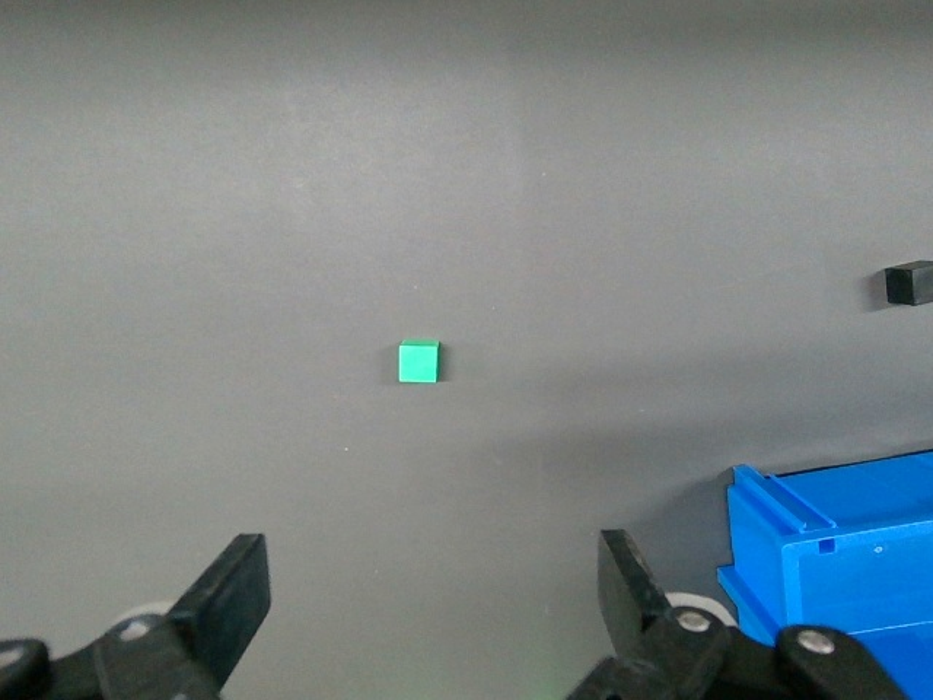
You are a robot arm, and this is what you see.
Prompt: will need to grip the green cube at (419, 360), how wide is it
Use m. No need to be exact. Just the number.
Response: 0.04

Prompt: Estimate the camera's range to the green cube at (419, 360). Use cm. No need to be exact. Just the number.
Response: 55

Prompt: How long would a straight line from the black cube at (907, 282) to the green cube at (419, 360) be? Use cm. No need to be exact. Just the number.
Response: 48

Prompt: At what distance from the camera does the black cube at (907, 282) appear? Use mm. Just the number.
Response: 541

